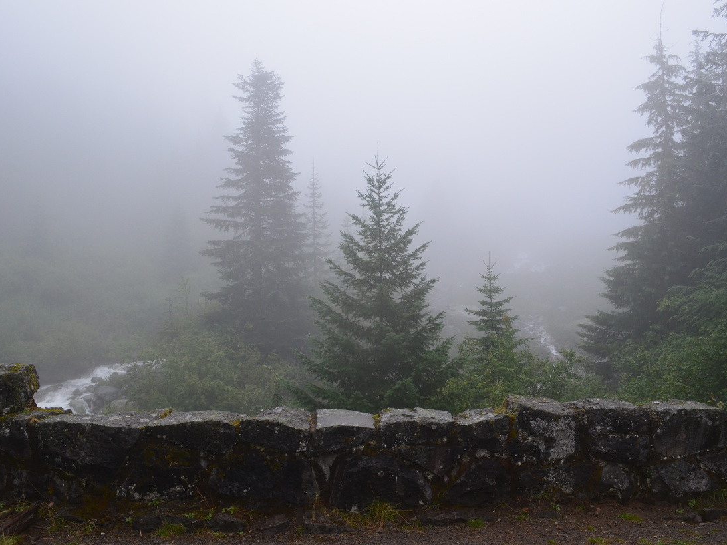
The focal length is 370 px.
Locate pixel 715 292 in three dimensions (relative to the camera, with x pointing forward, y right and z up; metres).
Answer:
(9.18, 8.18, -0.48)

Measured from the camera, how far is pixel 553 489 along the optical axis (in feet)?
11.1

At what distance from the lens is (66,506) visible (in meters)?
2.89

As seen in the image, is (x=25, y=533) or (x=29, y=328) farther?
(x=29, y=328)

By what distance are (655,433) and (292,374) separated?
14.0 metres

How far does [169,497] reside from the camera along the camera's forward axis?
9.71ft

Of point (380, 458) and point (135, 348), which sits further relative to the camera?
point (135, 348)

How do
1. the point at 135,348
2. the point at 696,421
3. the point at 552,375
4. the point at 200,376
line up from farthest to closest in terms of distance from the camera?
the point at 135,348
the point at 200,376
the point at 552,375
the point at 696,421

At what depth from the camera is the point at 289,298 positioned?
2006cm

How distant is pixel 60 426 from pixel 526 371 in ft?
25.9

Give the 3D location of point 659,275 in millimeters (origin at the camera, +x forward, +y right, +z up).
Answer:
(15115, 11405, -116)

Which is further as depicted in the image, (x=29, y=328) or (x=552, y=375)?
(x=29, y=328)

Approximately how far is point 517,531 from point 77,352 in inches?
875

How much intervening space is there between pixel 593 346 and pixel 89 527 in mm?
17124

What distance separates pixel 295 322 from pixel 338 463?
55.2 ft

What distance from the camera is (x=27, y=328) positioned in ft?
66.1

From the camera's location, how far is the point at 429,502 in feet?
10.5

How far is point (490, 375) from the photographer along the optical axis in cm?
817

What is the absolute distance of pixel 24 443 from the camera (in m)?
2.95

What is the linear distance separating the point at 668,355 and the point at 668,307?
18.9 feet

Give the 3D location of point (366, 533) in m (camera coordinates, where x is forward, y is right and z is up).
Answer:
(2.94, 0.02, -2.06)

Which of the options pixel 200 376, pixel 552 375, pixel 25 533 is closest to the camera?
pixel 25 533

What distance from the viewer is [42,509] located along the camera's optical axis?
2832mm
